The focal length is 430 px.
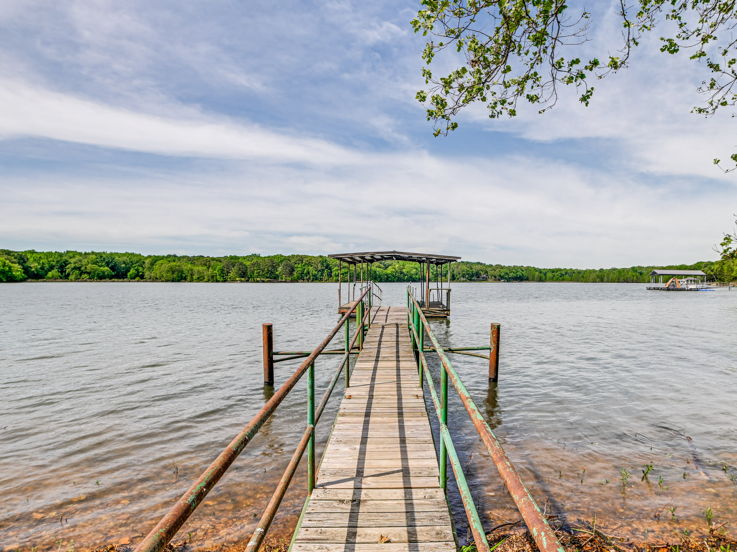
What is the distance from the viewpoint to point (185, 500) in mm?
1438

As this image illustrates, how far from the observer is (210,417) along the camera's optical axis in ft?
32.0

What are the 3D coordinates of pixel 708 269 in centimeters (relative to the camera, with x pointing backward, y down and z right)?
(-734, -9, 569)

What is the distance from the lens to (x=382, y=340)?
13.3 metres

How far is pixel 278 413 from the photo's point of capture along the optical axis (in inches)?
406

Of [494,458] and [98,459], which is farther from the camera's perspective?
[98,459]

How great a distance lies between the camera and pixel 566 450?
785 cm

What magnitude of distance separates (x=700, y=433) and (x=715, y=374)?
24.9 feet

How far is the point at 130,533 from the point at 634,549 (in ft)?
19.2

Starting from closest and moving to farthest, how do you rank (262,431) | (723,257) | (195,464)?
1. (723,257)
2. (195,464)
3. (262,431)

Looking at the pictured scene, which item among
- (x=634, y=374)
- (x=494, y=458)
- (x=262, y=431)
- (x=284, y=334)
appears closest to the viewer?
(x=494, y=458)

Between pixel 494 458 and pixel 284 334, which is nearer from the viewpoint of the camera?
pixel 494 458

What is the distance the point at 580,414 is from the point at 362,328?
6817 millimetres

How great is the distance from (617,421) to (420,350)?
5450 mm

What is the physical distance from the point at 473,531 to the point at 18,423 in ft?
36.0

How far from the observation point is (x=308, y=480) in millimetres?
4453

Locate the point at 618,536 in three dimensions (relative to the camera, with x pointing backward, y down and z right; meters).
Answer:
(-5.09, 3.10, 2.95)

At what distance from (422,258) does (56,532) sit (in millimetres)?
17101

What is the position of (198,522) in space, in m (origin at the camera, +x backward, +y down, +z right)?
(-5.25, 3.12, -2.16)

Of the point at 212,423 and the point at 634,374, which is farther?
the point at 634,374

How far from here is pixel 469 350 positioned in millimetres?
14200

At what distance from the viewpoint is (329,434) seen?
27.5 feet

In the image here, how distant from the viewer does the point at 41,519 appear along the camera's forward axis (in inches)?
213
